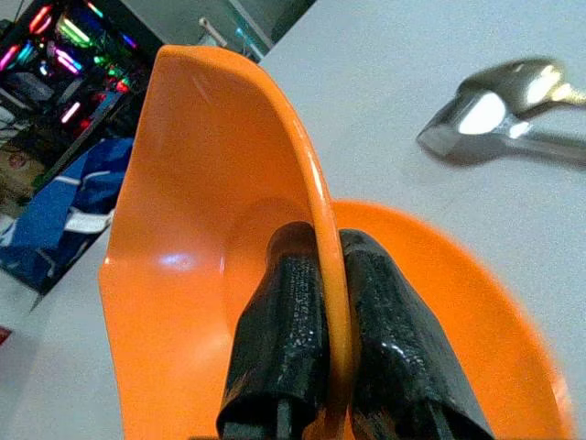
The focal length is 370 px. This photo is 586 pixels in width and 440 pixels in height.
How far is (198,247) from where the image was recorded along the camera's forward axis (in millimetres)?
184

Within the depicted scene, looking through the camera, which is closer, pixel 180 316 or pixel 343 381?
pixel 343 381

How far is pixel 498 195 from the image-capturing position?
0.662 ft

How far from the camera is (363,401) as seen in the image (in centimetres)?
5.8

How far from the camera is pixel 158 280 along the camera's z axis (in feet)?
0.635

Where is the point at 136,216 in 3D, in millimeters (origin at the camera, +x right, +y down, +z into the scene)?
(-77, 1, 183)

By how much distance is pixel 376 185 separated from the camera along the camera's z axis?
0.267m

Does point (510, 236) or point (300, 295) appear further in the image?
point (510, 236)

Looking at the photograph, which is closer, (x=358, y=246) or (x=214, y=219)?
(x=358, y=246)

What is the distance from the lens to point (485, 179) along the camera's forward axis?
0.214 m

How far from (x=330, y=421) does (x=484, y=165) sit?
20.1cm

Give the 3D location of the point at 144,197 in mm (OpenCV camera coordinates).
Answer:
(-71, -9, 176)

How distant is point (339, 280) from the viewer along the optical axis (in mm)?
65

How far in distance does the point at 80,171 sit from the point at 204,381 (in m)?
0.761

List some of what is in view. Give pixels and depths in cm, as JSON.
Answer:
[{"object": "metal spoon", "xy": [498, 119], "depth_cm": 21.8}]

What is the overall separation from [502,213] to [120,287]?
0.205 m

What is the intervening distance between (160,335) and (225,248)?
0.057 metres

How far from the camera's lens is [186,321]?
7.22 inches
